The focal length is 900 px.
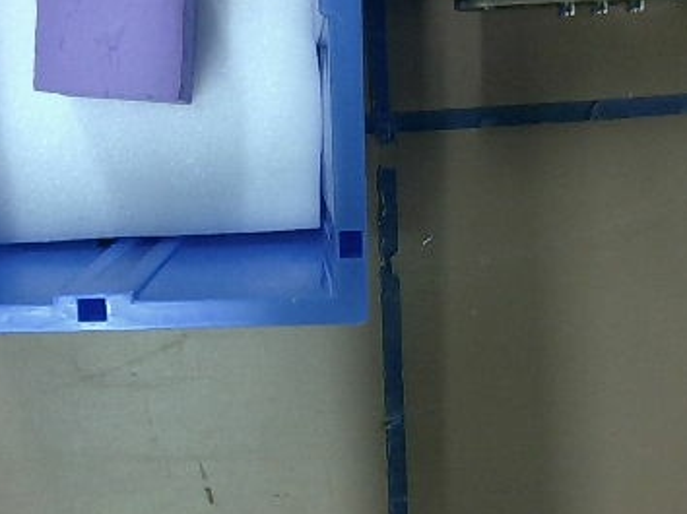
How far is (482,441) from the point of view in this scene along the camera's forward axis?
0.487m

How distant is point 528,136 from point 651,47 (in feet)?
0.236

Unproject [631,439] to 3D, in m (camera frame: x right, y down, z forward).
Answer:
(0.154, 0.098, 0.489)

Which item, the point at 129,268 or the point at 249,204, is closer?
the point at 129,268

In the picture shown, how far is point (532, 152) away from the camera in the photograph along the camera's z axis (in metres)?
0.461

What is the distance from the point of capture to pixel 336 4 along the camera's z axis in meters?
0.321

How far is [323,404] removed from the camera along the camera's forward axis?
1.578ft

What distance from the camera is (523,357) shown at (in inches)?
18.88

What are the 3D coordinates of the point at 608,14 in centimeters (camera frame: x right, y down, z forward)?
(12.9, -11.8, 45.0)

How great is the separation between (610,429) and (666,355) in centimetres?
4.9

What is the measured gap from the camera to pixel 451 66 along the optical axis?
1.484ft

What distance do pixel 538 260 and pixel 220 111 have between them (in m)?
0.181

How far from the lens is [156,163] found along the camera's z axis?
42.0 cm

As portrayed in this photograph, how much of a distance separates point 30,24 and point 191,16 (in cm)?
8.0

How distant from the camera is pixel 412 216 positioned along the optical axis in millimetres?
465

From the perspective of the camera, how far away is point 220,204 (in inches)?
16.70

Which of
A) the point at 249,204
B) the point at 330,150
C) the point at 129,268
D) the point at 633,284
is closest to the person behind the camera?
the point at 330,150

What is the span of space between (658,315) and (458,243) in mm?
111

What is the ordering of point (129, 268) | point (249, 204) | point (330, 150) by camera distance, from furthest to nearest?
point (249, 204)
point (129, 268)
point (330, 150)

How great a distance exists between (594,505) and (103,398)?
0.273 m

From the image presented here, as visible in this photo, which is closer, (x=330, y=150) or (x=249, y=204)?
(x=330, y=150)

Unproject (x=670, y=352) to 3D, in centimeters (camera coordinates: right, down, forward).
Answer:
(17.1, 5.0, 48.1)

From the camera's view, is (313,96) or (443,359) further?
(443,359)
